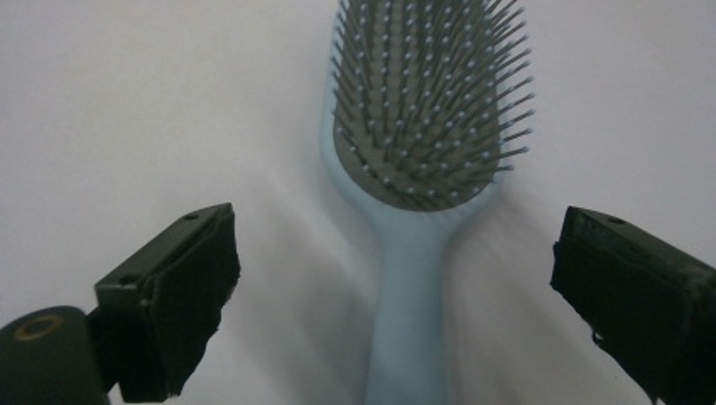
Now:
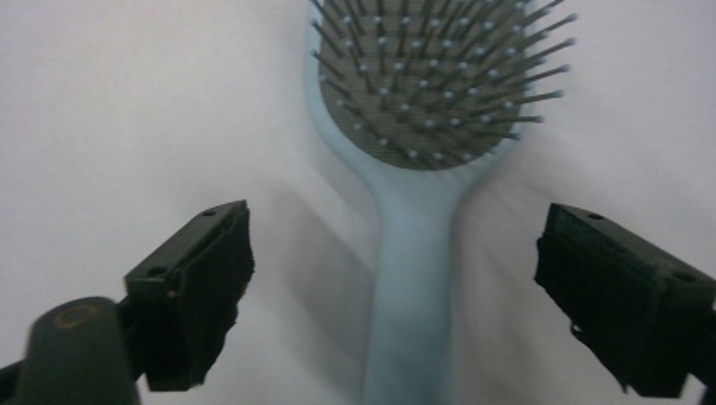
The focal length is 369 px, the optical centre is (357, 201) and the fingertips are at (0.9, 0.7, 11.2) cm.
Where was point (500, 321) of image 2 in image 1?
[491, 355]
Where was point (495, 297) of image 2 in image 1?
[486, 332]
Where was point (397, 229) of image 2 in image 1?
[395, 262]
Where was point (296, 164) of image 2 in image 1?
[307, 208]
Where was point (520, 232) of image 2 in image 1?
[505, 274]
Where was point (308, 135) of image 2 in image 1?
[320, 184]
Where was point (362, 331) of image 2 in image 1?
[360, 363]
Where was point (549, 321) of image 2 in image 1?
[539, 355]
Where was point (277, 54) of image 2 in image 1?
[297, 118]
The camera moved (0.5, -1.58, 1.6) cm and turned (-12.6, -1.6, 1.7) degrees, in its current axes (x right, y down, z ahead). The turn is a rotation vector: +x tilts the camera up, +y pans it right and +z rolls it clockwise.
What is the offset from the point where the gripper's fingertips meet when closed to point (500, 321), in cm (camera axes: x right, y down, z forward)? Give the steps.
In image 1: (491, 355)
Lens distortion: small
With the camera's turn undone = (491, 355) rotated by (12.6, 1.6, -1.7) degrees = (497, 264)
Parallax in y = 264 - 321 = -57 px
Pixels from centre = 264 - 201 = 63 px
Depth = (focal length · move down - pixels from centre · move ahead) / parallax = (369 · (-1.58) - 63 · 1.6) / (-57) = (-583.02 - 100.8) / (-57) = -683.82 / (-57) = 12.0 cm
Right of the camera = (x - centre x) · depth / focal length = (500 - 357) · 12.0 / 369 = 4.7 cm
Down from the camera = (y - centre y) · depth / focal length = (321 - 201) · 12.0 / 369 = 3.9 cm
Offset = (right, down, depth) - fingertips = (4.7, 3.9, 12.0) - (0.9, 0.7, 11.2) = (3.8, 3.2, 0.8) cm
Would closing now pinch that exact spot? no
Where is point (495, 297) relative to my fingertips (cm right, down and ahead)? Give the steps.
In image 1: (486, 332)
Lens distortion: small
With the camera's turn undone = (486, 332) rotated by (12.6, 1.6, -1.7) degrees = (493, 243)
Parallax in y = 243 - 297 = -54 px
Pixels from centre = 243 - 201 = 42 px
Depth = (focal length · move down - pixels from centre · move ahead) / parallax = (369 · (-1.58) - 42 · 1.6) / (-54) = (-583.02 - 67.2) / (-54) = -650.22 / (-54) = 12.0 cm
Right of the camera = (x - centre x) · depth / focal length = (495 - 357) · 12.0 / 369 = 4.5 cm
Down from the camera = (y - centre y) · depth / focal length = (297 - 201) · 12.0 / 369 = 3.1 cm
Offset = (right, down, depth) - fingertips = (4.5, 3.1, 12.0) - (0.9, 0.7, 11.2) = (3.6, 2.4, 0.8) cm
Would closing now pinch that exact spot? no
